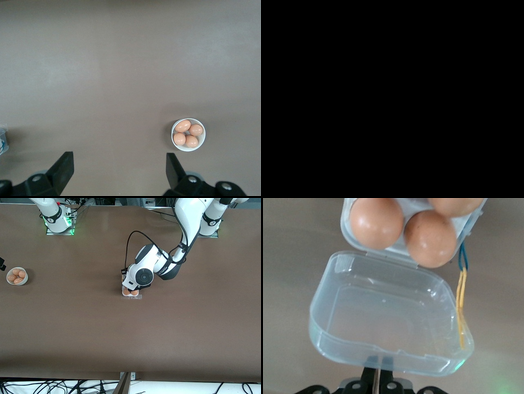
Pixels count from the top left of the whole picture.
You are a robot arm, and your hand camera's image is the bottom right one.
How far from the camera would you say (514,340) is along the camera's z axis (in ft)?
1.128

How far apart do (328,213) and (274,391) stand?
39.2 cm

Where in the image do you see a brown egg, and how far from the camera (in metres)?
(377, 221), 0.160 metres

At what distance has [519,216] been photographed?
0.687ft

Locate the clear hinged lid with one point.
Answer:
(387, 318)

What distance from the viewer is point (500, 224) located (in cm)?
21.6

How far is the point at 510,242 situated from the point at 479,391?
13.70 inches

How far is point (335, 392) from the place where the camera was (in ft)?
0.408

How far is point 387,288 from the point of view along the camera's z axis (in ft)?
0.703

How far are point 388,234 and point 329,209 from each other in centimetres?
7.6

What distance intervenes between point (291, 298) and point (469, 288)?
221mm

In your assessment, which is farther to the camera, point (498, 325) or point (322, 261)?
point (498, 325)

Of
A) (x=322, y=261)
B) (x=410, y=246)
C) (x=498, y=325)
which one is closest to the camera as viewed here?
(x=410, y=246)

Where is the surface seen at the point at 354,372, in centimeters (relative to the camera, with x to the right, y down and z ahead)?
(-6.8, 13.6, 39.8)

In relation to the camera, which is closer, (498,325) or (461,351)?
(461,351)

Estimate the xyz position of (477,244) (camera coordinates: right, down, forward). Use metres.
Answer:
(0.089, -0.055, 0.230)

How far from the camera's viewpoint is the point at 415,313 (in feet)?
0.687

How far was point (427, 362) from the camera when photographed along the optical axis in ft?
0.475

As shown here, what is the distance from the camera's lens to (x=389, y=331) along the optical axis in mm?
188
